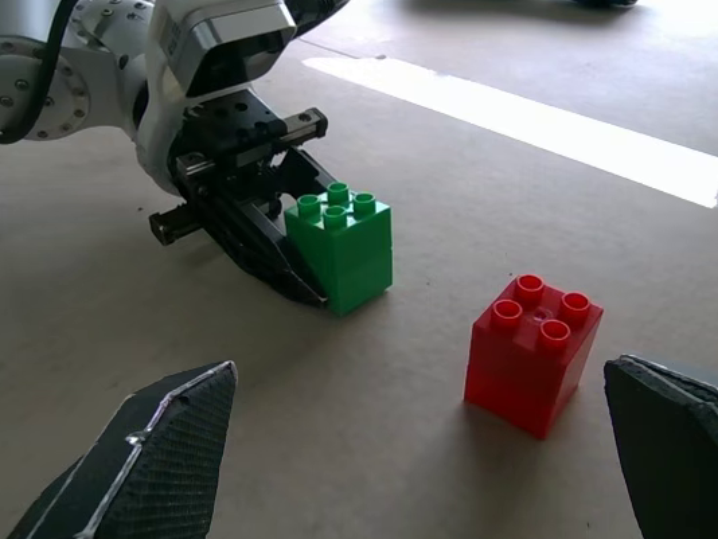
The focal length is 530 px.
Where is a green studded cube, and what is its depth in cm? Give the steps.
Pixel: (338, 229)
Edges: (322, 194), (379, 293)
Apparent size = √((379 - 322)² + (293 - 194)²) = 114 px
True size ≈ 4.8 cm
Distance from the camera = focal length · true size / apparent size = 530 · 4.8 / 114 = 22.3 cm
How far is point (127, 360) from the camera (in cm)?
20.7
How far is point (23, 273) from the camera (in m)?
0.249
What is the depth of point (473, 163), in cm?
31.4
